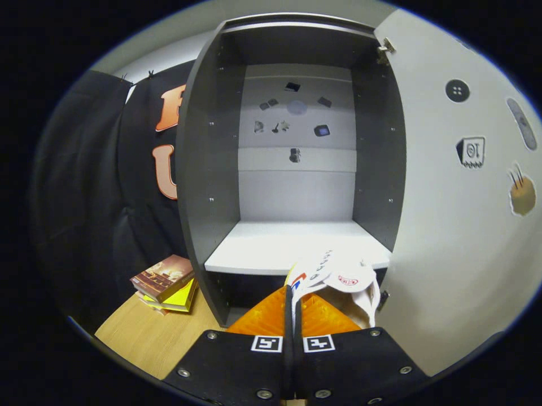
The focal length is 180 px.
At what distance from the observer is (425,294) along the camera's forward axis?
0.15 m

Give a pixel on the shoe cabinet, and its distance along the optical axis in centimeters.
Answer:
(204, 170), 30.2 centimeters

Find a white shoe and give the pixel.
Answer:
(342, 276)

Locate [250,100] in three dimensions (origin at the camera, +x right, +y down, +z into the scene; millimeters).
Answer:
(-73, -360, 482)

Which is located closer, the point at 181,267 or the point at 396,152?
the point at 396,152

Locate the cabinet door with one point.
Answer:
(464, 225)

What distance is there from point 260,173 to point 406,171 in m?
0.39

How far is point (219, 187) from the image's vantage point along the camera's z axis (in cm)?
37.9

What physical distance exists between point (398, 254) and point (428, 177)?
149 mm

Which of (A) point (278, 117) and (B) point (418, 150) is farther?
(A) point (278, 117)

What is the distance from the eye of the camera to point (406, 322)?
6.49 inches

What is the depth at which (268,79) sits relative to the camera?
463 millimetres

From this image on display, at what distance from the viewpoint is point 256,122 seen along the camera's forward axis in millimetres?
496

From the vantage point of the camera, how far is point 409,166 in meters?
0.22

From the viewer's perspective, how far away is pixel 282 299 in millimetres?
113

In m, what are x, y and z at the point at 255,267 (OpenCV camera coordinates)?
(-0.026, 0.114, 0.273)

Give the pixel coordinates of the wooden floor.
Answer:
(153, 338)

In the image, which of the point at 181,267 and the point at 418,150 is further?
the point at 181,267

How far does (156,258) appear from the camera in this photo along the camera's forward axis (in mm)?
841

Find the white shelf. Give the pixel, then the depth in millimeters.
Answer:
(289, 248), 340 millimeters

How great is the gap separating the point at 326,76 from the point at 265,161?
0.39m

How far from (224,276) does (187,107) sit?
0.38m
